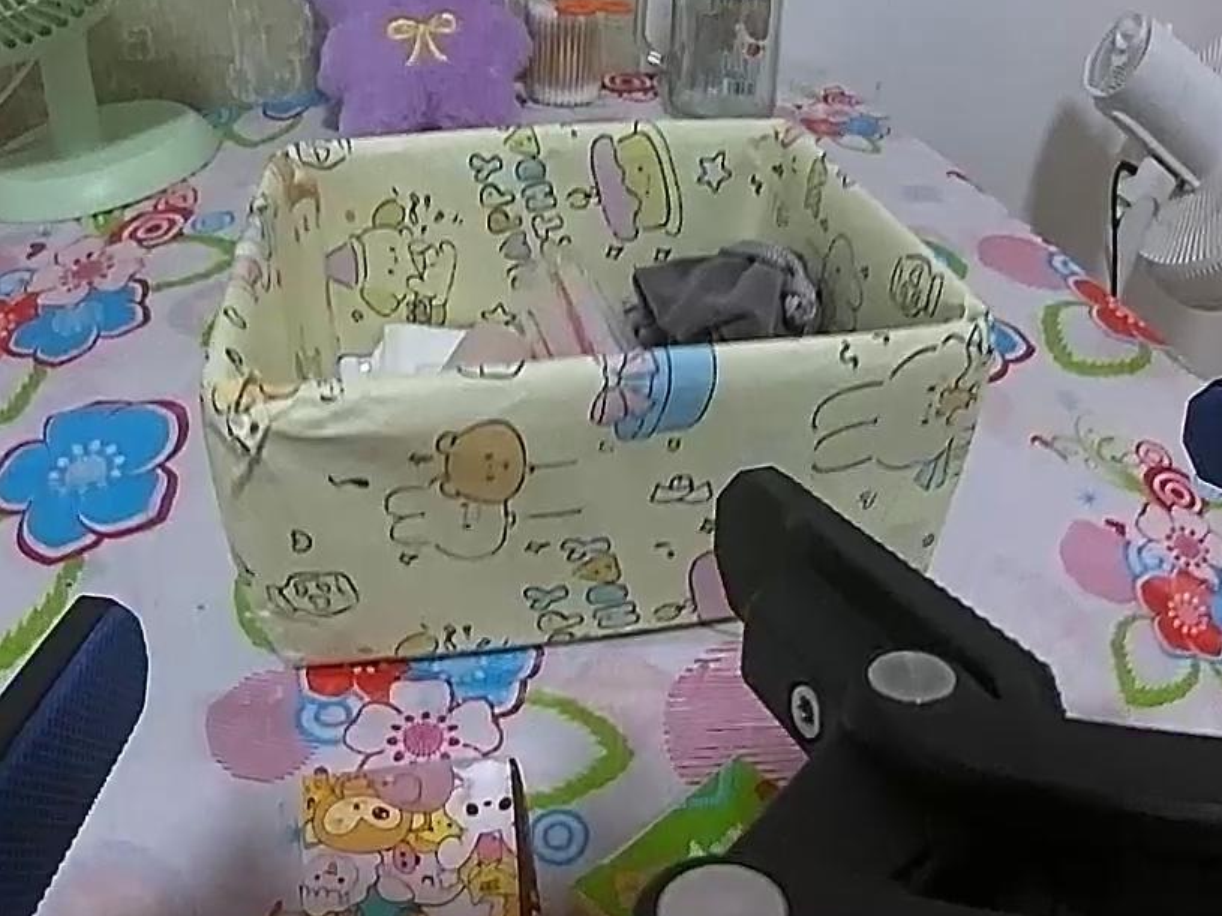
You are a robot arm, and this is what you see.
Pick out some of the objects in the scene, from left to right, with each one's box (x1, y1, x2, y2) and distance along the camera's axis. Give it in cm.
1. yellow cartoon box: [202, 120, 991, 664], 21.2 cm
2. dark gray cloth: [630, 241, 819, 346], 27.1 cm

